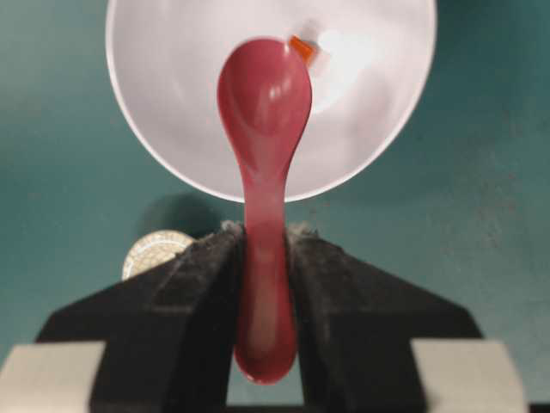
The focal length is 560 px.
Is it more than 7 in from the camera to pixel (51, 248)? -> Yes
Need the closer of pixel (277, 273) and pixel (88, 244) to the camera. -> pixel (277, 273)
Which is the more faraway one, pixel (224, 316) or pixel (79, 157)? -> pixel (79, 157)
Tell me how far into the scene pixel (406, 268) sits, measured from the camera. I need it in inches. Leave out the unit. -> 12.6
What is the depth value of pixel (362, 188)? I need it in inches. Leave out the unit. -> 12.4
